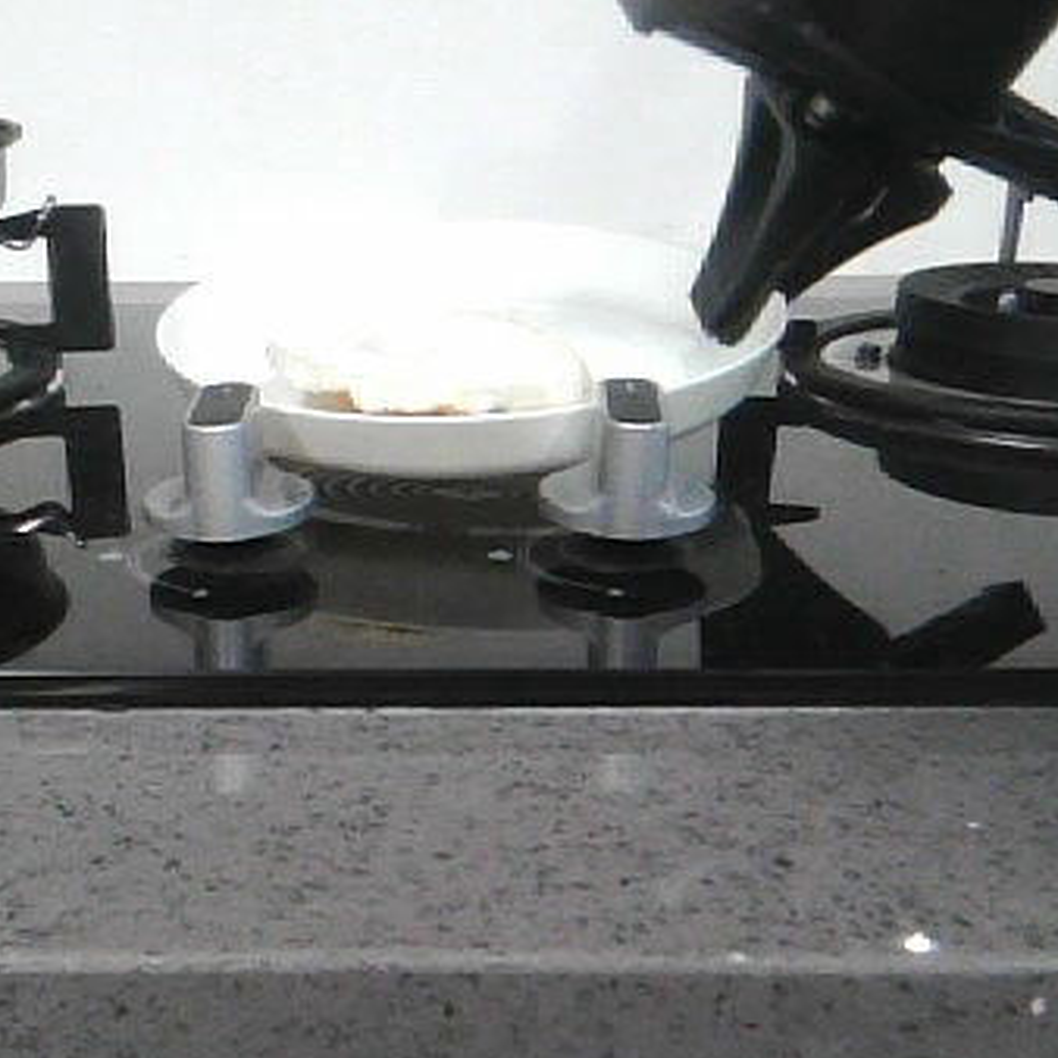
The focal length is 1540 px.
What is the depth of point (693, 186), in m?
0.767
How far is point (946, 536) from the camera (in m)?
0.831
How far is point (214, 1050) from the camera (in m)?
0.237
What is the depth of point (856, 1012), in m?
0.234
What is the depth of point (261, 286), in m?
0.511
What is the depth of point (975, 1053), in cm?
23.7
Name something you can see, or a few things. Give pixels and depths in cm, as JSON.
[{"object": "wire pan reducer ring", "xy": [10, 236], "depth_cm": 78.9}]
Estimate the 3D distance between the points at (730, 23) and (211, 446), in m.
0.186
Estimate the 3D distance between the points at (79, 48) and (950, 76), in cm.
48.1
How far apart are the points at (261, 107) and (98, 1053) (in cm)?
62.5
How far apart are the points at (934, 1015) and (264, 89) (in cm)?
64.1
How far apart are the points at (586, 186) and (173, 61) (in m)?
0.212
